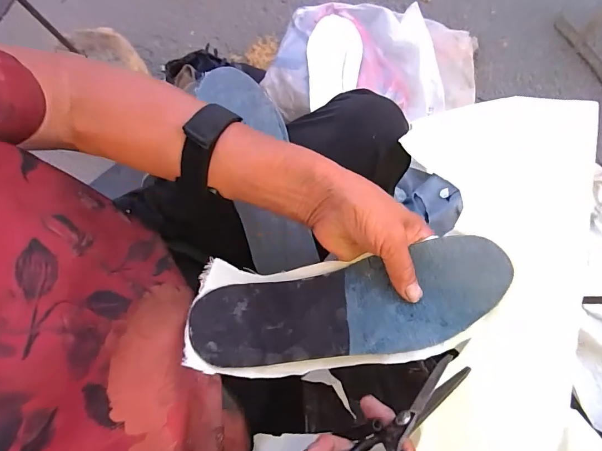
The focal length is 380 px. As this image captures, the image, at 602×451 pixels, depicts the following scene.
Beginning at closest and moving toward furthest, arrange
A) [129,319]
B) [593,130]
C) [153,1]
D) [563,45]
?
[129,319] → [593,130] → [563,45] → [153,1]

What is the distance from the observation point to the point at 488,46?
99.2 centimetres

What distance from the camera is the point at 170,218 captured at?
1.335 ft

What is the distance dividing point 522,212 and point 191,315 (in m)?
0.380

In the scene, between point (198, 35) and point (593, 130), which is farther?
point (198, 35)

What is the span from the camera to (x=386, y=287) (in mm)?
312

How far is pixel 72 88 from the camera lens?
272 mm

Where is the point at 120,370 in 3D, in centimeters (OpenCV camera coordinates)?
(-11.1, 9.0, 24.8)

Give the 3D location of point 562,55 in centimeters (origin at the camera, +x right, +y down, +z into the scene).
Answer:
(72.9, -47.4, 99.5)

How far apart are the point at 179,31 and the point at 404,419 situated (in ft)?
3.811

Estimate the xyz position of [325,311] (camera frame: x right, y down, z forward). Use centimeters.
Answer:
(2.1, 7.1, 31.2)

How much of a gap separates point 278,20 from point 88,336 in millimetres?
1060

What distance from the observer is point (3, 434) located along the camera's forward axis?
170mm

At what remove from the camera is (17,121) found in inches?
9.72

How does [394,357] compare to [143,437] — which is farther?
[394,357]

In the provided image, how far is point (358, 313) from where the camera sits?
1.005 ft

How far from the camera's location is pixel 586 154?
384 millimetres

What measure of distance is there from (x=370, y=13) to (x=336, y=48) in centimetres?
10.5

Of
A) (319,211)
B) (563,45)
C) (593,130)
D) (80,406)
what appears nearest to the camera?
(80,406)

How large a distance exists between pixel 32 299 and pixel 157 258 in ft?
0.388

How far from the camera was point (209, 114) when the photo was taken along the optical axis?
0.934 feet

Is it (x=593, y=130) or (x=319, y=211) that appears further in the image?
(x=593, y=130)

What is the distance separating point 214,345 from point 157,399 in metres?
0.062
